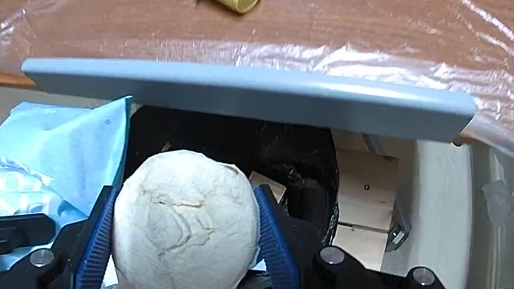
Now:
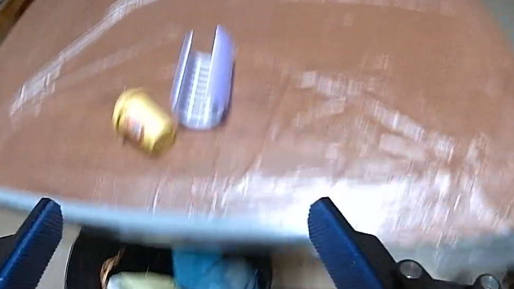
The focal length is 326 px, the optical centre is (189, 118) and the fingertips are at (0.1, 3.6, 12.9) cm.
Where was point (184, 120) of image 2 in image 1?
out of view
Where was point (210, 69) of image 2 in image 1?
out of view
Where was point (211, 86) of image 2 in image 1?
out of view
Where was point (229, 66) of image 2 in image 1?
out of view
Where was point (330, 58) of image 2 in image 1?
out of view
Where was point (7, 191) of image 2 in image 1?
[48, 61]
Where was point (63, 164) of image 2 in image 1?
[122, 31]
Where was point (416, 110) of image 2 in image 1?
[504, 17]
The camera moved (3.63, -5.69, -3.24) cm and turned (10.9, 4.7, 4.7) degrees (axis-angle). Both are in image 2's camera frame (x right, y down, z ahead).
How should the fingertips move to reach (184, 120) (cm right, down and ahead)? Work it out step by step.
Match in image 1: out of view, so can't triangulate
Estimated depth ≈ 25.4 cm
Right of the camera = (x - centre x) * depth / focal length = (184 - 189) * 25.4 / 326 = -0.4 cm
Down from the camera = (y - centre y) * depth / focal length = (120 - 118) * 25.4 / 326 = 0.2 cm
Offset = (right, down, depth) - fingertips = (-0.4, 0.2, 25.4) - (0.1, 3.6, 12.9) = (-0.5, -3.4, 12.5) cm
Between the fingers? no
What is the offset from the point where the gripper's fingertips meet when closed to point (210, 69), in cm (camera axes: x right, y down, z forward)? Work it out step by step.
Match in image 1: out of view, so can't triangulate
Estimated depth ≈ 24.1 cm
Right of the camera = (x - centre x) * depth / focal length = (210 - 189) * 24.1 / 326 = 1.6 cm
Down from the camera = (y - centre y) * depth / focal length = (69 - 118) * 24.1 / 326 = -3.6 cm
Offset = (right, down, depth) - fingertips = (1.6, -3.6, 24.1) - (0.1, 3.6, 12.9) = (1.5, -7.2, 11.2) cm
Between the fingers? no
